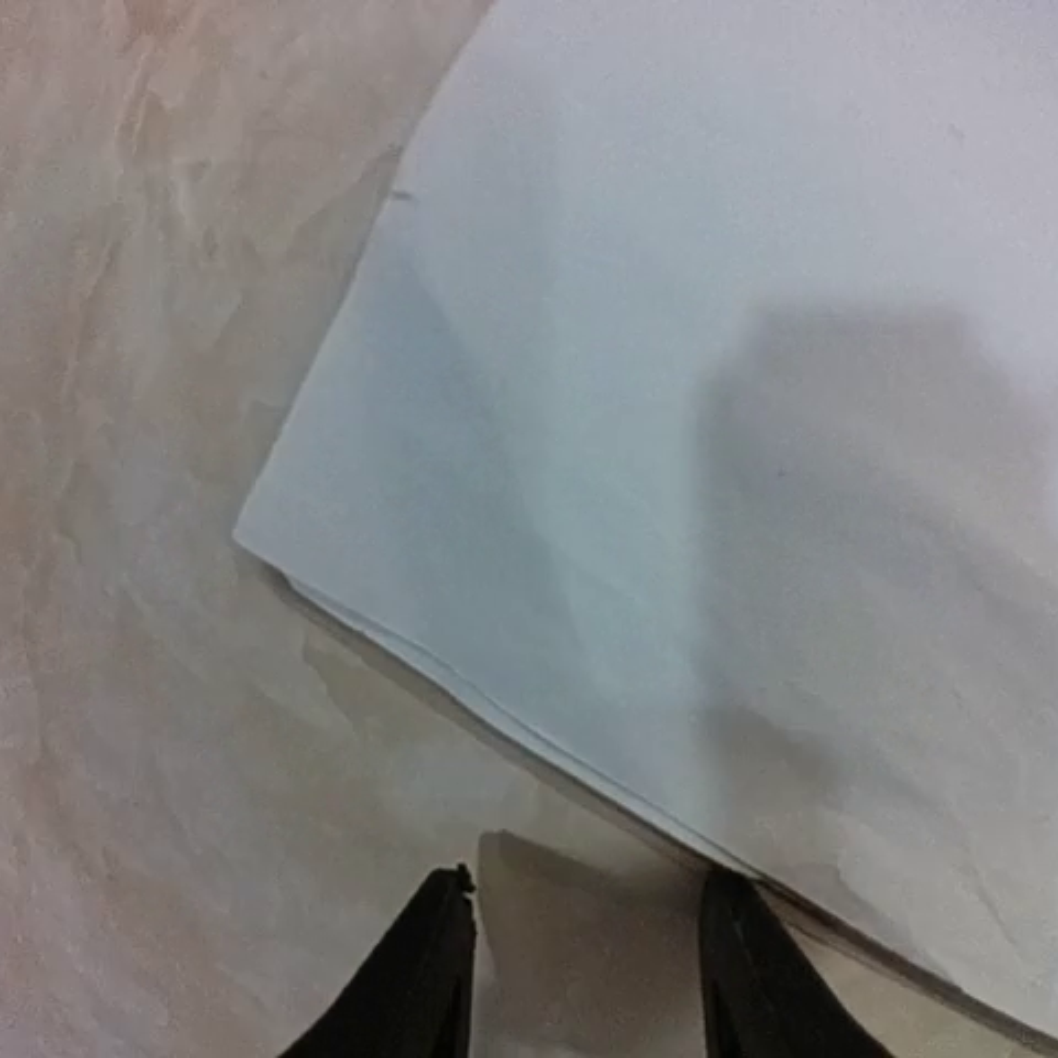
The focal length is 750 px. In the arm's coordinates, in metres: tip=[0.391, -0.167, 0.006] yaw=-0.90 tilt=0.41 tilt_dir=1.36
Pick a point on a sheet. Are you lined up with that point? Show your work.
Sheet: at (794, 419)
Spot straight below the gripper: (599, 881)
Offset right in the image ≈ 0.023 m
Offset up in the image ≈ 0.065 m
Image right, in the arm's axes = (cos(yaw), sin(yaw)) = (cos(-0.90), sin(-0.90)) = (0.622, -0.783)
Image up, in the arm's axes = (-sin(yaw), cos(yaw)) = (0.783, 0.622)
Move = offset right × image right + offset up × image up = 0.023 × (0.622, -0.783) + 0.065 × (0.783, 0.622) = (0.065, 0.022) m
New position = tip + move = (0.391, -0.167) + (0.065, 0.022) = (0.456, -0.145) m
Distance to move = √(0.065² + 0.022²) = 0.069 m
Lined up (within 0.02 m)? 0.069 ≥ 0.02, so no
